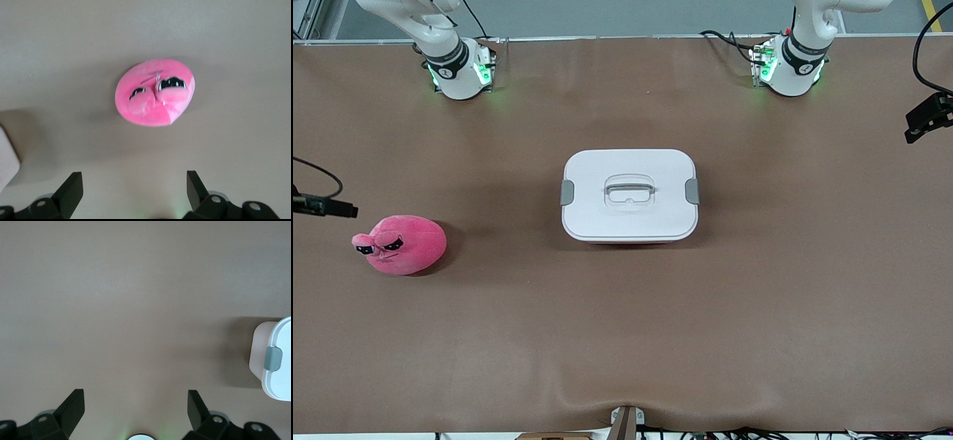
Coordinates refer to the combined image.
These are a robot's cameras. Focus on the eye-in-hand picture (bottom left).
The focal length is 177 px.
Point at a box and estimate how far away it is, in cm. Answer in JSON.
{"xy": [275, 358], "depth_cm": 46.3}
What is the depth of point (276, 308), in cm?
59.4
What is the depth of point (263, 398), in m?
0.655
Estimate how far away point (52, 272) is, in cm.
61.8
